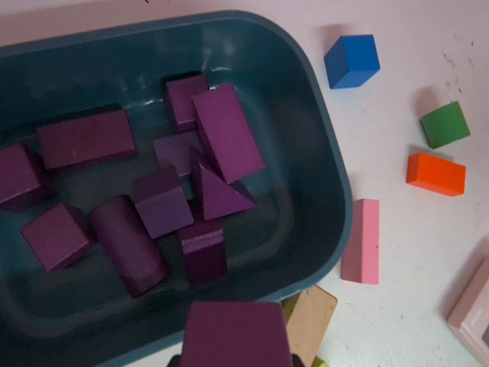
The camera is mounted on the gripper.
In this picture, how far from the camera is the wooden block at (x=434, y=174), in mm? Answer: Around 261 millimeters
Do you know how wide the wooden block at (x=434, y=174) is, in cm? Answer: Around 2.7 centimeters
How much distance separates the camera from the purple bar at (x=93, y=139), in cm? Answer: Around 20.4 centimeters
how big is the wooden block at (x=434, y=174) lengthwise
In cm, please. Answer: Around 5.2 centimeters
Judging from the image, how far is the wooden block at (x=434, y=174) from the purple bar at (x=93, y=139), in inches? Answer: Around 10.9 inches
